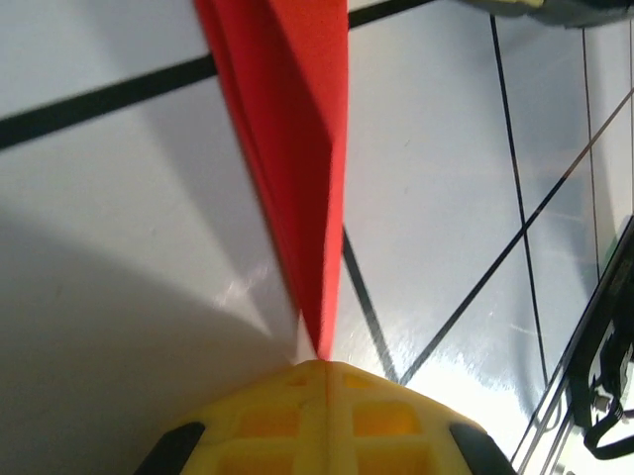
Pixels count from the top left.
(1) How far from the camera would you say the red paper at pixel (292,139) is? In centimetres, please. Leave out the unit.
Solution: 7.9
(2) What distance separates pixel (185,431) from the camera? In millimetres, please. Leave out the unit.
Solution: 63
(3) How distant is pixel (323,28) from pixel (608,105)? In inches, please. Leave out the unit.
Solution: 9.8
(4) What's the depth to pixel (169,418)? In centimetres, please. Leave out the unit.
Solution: 7.2
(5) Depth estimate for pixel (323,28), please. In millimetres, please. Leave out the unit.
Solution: 80
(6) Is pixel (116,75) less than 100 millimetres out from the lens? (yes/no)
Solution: Yes.
